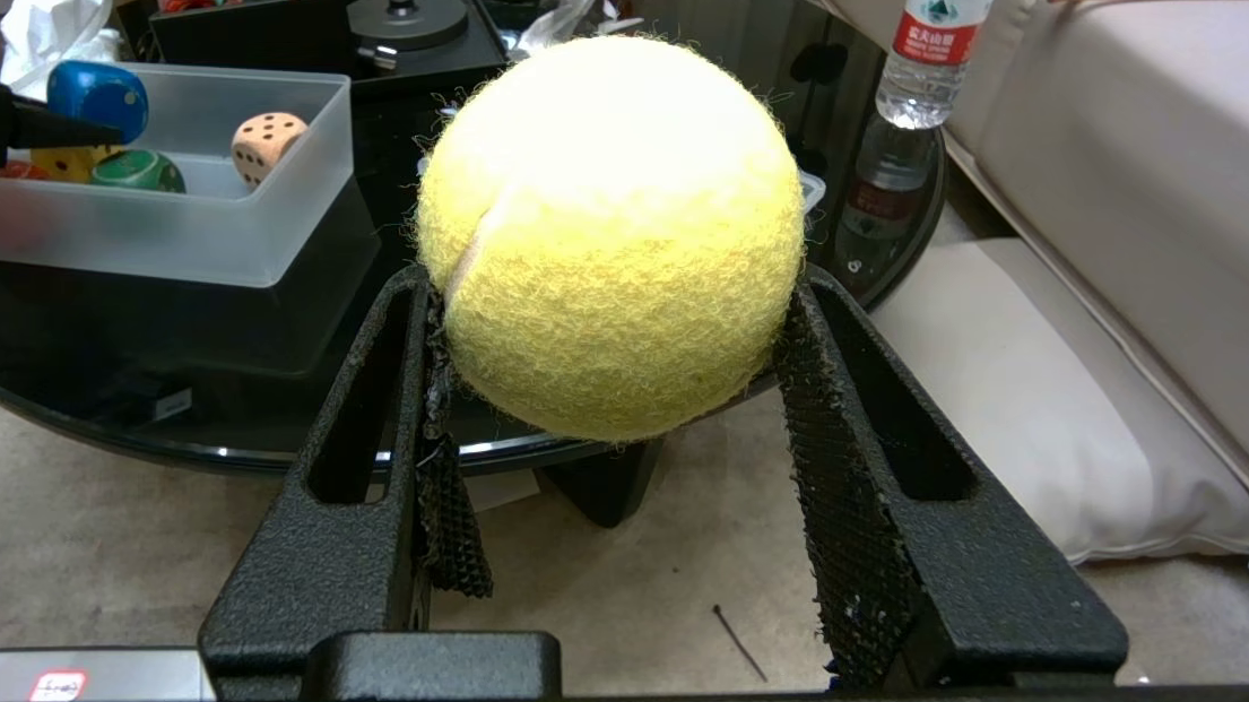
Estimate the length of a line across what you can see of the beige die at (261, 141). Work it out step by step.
Real size ≈ 5.6 cm
Edge pixels: (237, 171), (284, 113)
Apparent size = √((284 − 237)² + (171 − 113)²) = 75 px
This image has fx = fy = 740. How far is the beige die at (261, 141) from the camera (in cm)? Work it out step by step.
Depth = focal length × real size ÷ apparent size = 740 × 5.6 ÷ 75 = 55.3 cm
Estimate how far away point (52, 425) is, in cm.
41.6
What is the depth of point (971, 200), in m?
1.13
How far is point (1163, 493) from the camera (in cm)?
69.5
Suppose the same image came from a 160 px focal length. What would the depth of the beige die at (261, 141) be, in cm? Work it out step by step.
Depth = focal length × real size ÷ apparent size = 160 × 5.6 ÷ 75 = 11.9 cm
